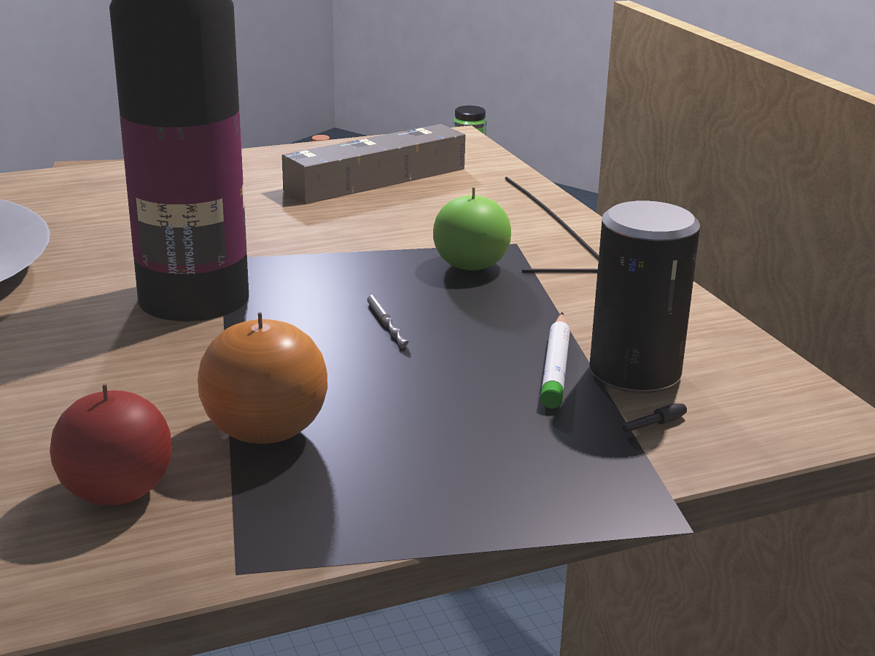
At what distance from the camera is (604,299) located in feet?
2.75

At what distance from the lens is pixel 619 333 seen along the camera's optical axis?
0.84 meters

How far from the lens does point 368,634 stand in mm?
1965

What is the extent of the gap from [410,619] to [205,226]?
122.5 centimetres

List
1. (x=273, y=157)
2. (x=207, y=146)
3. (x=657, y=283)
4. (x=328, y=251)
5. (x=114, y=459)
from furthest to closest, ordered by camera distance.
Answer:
(x=273, y=157)
(x=328, y=251)
(x=207, y=146)
(x=657, y=283)
(x=114, y=459)

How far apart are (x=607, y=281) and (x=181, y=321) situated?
33.4 centimetres

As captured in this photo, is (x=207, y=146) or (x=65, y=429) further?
(x=207, y=146)

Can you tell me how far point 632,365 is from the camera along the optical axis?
844mm

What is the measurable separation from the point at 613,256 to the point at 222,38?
0.32 metres

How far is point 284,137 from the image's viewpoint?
420.8cm

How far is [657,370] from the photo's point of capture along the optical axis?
846 mm

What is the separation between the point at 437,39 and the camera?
4011 millimetres

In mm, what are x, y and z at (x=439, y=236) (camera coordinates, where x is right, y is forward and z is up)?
(2, 1021, 77)

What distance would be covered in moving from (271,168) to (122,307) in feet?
1.14

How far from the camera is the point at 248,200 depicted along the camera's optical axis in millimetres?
1187

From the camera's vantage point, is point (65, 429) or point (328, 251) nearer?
point (65, 429)

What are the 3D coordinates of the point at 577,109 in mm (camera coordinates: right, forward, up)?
(435, 3786, 677)
